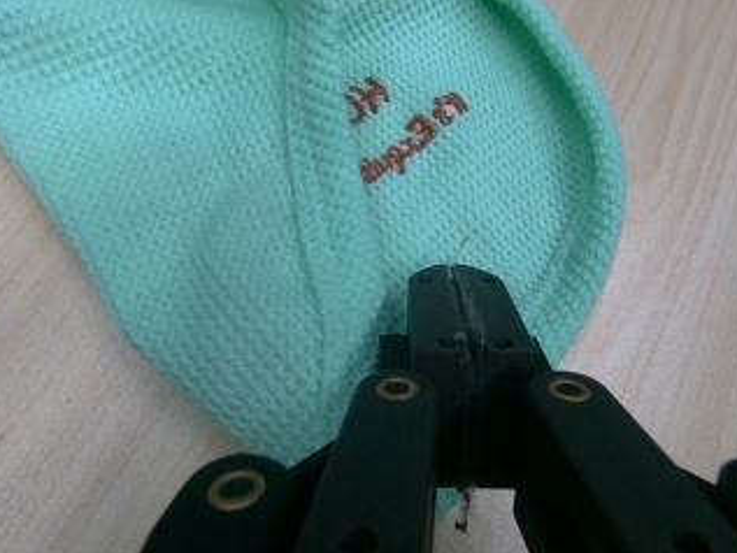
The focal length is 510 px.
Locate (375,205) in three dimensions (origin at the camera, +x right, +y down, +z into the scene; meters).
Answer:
(0.002, -0.014, 0.102)

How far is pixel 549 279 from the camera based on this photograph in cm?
10.2

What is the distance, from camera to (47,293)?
10.8 cm

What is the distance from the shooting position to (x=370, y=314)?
3.69 inches

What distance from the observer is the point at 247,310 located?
0.298 feet

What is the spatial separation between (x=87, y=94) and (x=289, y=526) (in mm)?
93

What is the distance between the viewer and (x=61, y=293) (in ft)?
0.356

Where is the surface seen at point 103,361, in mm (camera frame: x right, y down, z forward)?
(-53, 17, 105)

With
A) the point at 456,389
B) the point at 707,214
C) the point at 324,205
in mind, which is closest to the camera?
the point at 456,389

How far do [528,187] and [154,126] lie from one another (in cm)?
8.3

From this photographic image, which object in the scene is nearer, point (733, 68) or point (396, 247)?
point (396, 247)

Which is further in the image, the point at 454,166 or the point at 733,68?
the point at 733,68

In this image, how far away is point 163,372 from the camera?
0.303ft

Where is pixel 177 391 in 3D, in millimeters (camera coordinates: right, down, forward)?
(-34, 21, 93)

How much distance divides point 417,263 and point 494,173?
29 mm

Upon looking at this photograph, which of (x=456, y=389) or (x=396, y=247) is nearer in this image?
(x=456, y=389)

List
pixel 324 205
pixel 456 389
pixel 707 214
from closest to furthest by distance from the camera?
pixel 456 389 < pixel 324 205 < pixel 707 214

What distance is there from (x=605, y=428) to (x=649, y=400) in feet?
0.222

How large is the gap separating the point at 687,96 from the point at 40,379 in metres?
0.183

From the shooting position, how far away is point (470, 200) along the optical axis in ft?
0.348

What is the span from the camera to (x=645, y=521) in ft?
0.150

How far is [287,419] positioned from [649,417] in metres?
0.085

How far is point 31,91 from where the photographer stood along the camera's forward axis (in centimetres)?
10.2
